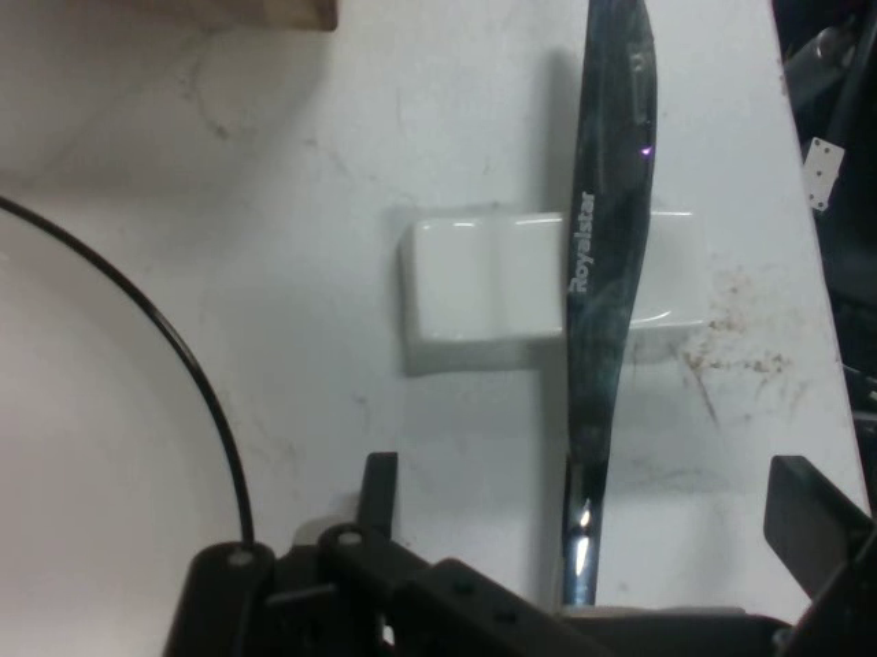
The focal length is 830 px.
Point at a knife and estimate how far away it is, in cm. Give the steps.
Location: (620, 78)
Endpoints: (566, 300), (632, 306)
Span in the image = sqrt((632 - 566)^2 + (306 - 300)^2) = 66 px
Actual span: about 1.5 cm
Depth = focal length * actual span / span in the image = 830 * 1.5 / 66 = 18.9 cm
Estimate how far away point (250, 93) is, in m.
0.214
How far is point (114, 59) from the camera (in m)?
0.212
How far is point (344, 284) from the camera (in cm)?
21.0
